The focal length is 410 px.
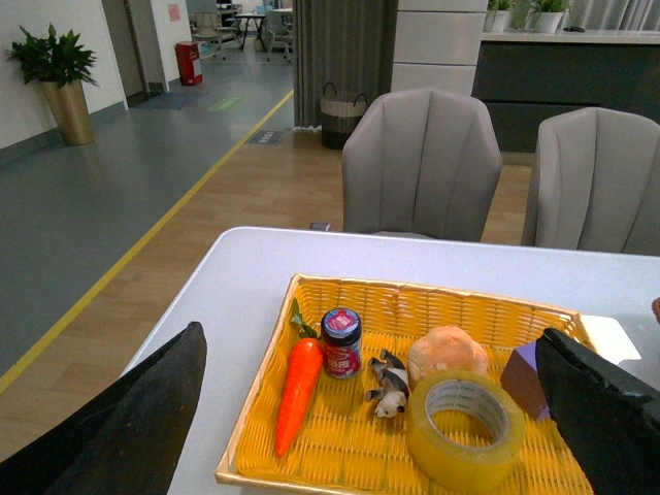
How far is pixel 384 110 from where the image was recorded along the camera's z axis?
102.3 cm

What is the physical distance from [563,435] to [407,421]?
358 millimetres

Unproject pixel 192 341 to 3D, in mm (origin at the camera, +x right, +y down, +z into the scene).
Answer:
(-31, 20, 92)

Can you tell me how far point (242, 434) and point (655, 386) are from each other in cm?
49.6

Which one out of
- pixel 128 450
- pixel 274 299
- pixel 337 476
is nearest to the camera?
pixel 128 450

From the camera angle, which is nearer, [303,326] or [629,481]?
[629,481]

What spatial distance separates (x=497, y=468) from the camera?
35.9 cm

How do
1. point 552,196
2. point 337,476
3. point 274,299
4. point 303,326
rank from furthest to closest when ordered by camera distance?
point 552,196 → point 274,299 → point 303,326 → point 337,476

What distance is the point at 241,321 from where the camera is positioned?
2.004 ft

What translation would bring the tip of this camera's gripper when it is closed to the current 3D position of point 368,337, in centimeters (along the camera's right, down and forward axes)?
(4.4, 9.2, 45.2)

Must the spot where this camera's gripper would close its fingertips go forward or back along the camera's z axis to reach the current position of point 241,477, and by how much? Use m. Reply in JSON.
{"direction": "forward", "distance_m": 0.235}

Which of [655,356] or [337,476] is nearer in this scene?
[337,476]

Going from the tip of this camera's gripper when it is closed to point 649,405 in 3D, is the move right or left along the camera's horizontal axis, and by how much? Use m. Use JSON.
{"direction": "right", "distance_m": 0.046}

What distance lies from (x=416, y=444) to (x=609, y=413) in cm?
36.0

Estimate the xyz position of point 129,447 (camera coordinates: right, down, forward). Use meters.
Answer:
(-0.034, 0.033, 0.069)

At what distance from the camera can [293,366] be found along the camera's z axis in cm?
47.3

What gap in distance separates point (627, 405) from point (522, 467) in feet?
1.33

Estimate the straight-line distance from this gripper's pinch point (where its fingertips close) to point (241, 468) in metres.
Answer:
0.31

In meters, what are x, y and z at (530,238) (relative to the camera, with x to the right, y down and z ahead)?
(0.490, -0.035, 0.997)

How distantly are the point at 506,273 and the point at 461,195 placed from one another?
0.36 m

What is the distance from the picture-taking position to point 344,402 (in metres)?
0.47

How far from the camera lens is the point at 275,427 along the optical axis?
0.42 metres

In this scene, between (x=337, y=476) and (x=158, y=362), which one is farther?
(x=337, y=476)

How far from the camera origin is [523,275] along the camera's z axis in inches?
27.95

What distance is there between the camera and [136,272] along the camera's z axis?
1.91m

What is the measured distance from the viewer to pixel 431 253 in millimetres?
774
